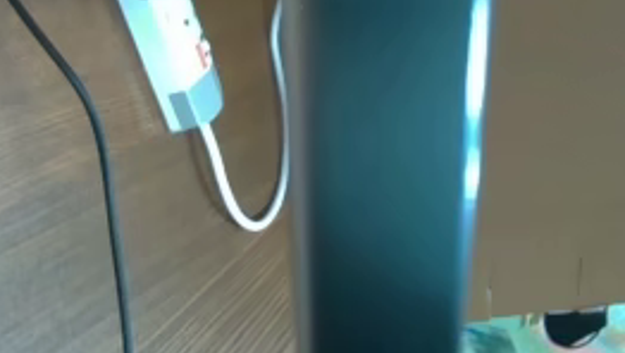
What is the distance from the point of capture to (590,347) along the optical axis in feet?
7.98

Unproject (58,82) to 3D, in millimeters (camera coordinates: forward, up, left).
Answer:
(464, 55, 147)

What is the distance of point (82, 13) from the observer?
492mm

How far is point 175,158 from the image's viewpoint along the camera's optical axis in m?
0.57

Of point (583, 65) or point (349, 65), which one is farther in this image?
point (583, 65)

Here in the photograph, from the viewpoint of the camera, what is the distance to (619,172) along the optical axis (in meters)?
0.88

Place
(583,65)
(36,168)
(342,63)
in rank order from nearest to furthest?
(342,63) → (36,168) → (583,65)

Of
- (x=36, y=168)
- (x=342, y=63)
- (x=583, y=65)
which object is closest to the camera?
(x=342, y=63)

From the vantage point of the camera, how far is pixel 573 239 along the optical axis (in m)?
0.92

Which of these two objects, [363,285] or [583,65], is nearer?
[363,285]

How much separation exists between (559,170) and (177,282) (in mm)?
526

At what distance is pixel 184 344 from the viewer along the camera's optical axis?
1.790ft

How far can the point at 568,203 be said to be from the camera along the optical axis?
0.91 meters

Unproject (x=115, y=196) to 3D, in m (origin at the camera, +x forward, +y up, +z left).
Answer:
(0.498, -0.012, 0.122)

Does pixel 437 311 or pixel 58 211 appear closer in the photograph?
pixel 437 311

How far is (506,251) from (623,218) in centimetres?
14.6

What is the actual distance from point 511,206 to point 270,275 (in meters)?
0.37

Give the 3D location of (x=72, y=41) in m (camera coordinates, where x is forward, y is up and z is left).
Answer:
(0.479, 0.082, 0.144)

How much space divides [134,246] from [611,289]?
65.2cm

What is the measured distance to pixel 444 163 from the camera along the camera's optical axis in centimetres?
5.0

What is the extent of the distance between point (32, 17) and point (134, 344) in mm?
206

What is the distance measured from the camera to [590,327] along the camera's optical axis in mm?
1418

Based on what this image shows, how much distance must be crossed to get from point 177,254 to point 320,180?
1.685 feet
